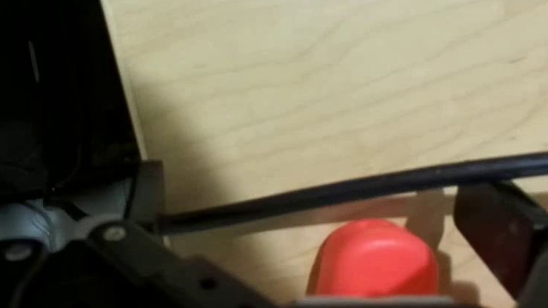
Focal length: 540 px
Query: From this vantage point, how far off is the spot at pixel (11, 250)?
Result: 10.2 cm.
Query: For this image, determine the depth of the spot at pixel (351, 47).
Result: 17.0 cm.
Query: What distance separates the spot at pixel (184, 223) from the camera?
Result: 16.6 cm.
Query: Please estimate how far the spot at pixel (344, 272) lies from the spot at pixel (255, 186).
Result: 3.7 cm.
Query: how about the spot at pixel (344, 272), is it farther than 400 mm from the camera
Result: No.
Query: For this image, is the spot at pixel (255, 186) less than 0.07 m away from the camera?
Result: No.
